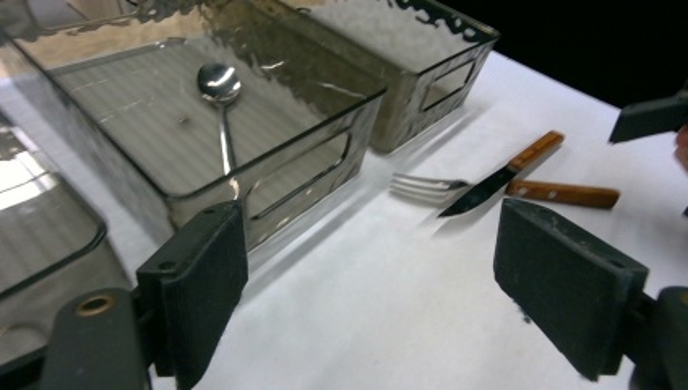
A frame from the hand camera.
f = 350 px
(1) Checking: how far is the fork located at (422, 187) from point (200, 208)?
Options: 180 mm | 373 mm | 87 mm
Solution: 180 mm
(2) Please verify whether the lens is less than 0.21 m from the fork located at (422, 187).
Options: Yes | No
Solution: No
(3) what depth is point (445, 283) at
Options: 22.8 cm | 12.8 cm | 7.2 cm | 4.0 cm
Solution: 22.8 cm
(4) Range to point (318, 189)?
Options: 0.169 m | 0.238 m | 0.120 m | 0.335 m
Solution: 0.238 m
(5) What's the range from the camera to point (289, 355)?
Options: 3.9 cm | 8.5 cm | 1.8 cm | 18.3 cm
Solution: 18.3 cm
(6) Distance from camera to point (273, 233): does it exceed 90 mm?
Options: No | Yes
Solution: Yes
